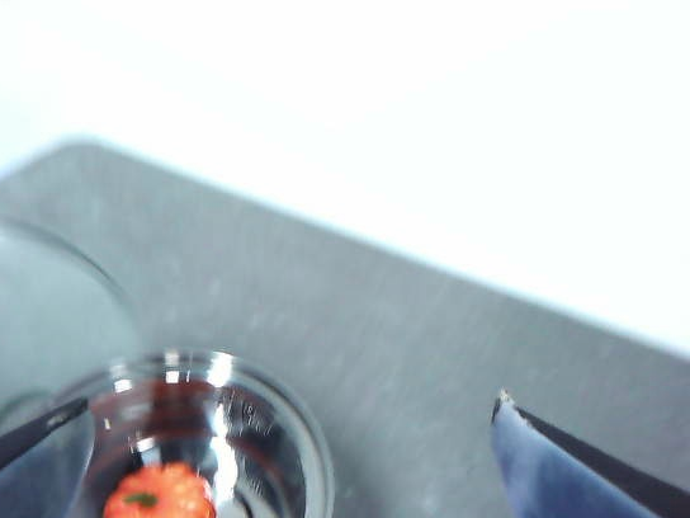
gripper centering move for the orange pumpkin (cm; positive means right and down)	(-9.5, 21.3)
remaining end effector advance to the orange pumpkin (cm)	20.9
the shiny inner bowl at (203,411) depth along approach from the jaw tips (cm)	29.8
L/R of the shiny inner bowl w.r.t. gripper	left
